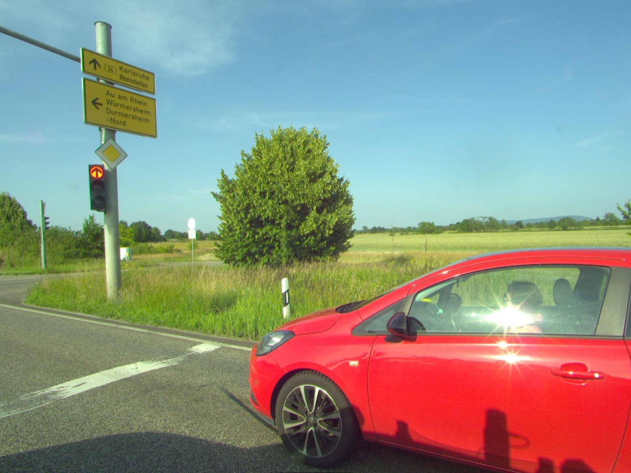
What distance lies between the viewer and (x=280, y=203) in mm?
18122

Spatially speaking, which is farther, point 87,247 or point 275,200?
point 87,247

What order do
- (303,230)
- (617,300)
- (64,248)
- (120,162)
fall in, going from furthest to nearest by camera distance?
1. (64,248)
2. (303,230)
3. (120,162)
4. (617,300)

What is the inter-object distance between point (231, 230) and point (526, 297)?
1626cm

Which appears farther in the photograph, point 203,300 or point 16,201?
point 16,201

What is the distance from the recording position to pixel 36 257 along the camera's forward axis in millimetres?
26081

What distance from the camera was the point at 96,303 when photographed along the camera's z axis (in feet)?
30.4

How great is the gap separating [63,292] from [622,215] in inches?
1062

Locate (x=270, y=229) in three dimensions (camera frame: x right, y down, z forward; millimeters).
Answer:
(-2091, -308, 18038)

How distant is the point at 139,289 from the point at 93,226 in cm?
2435

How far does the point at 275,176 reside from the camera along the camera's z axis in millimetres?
17803

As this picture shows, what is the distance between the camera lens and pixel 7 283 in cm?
1543

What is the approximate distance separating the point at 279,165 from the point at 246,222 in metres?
2.90

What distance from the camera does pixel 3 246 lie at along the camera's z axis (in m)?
26.4

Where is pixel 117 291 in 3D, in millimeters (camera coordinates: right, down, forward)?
(-5067, 1364, 9829)

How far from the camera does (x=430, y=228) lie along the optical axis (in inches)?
1575

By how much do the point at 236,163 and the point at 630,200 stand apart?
2101 cm

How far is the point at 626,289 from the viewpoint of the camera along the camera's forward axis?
1947 mm

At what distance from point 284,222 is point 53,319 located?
10.4 m

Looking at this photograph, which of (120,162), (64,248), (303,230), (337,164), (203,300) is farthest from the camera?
(64,248)

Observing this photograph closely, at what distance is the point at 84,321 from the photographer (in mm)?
7833

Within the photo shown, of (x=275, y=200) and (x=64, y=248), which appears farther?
(x=64, y=248)

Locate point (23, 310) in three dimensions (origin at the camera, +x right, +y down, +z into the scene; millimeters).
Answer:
(-7073, 1713, 9305)
